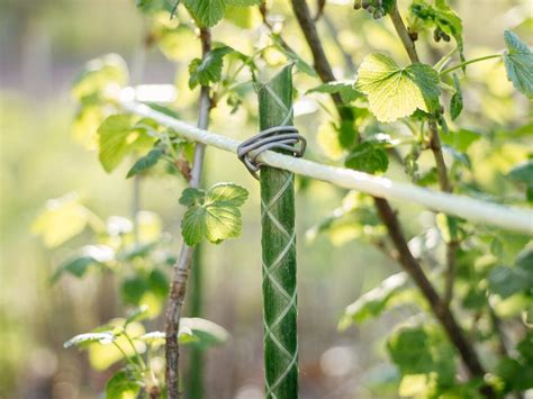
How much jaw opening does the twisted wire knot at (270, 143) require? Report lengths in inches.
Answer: About 1.2 inches.
